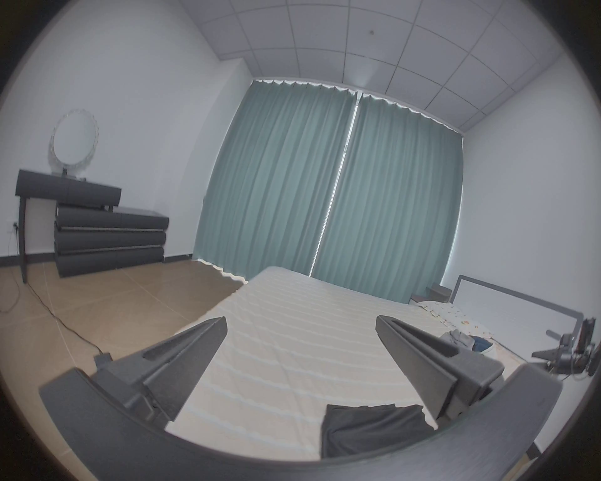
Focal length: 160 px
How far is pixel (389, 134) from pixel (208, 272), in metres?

2.90 m

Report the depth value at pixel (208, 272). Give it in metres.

1.89 m

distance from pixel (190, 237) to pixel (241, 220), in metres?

0.78 m

